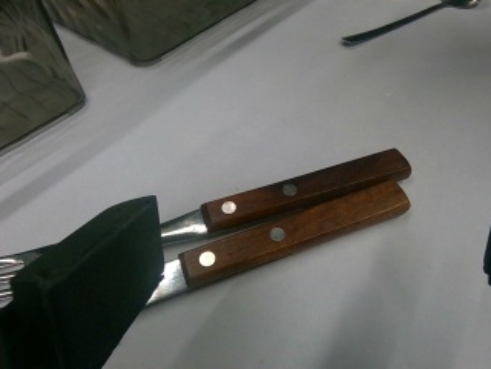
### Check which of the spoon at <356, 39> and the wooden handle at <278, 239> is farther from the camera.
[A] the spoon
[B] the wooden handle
[A]

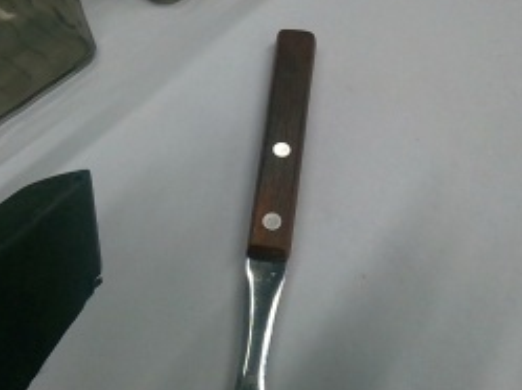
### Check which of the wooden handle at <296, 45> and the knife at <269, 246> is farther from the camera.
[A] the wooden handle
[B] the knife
[A]

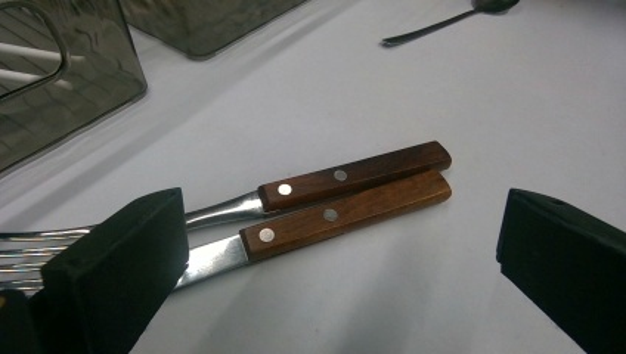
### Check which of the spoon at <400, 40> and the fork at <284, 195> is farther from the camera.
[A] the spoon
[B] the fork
[A]

